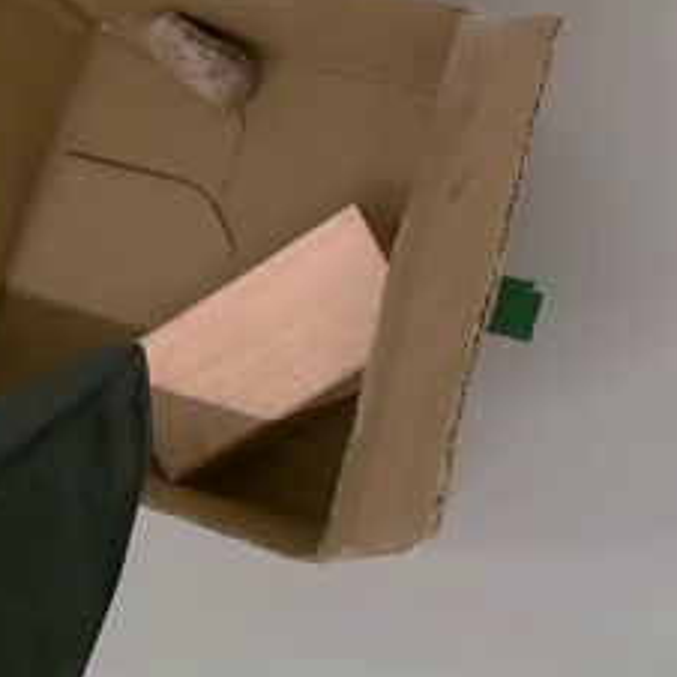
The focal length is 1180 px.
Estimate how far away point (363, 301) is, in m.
0.47
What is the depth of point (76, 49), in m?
0.58
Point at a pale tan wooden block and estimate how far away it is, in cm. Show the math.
Location: (289, 331)
Edges: (226, 284), (303, 406)
Span in the image = √((303 − 226)² + (406 − 284)²) = 144 px
Physical span ≈ 6.0 cm
Distance = focal length × physical span / span in the image = 1180 × 6.0 / 144 = 49.2 cm
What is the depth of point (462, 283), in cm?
35.0
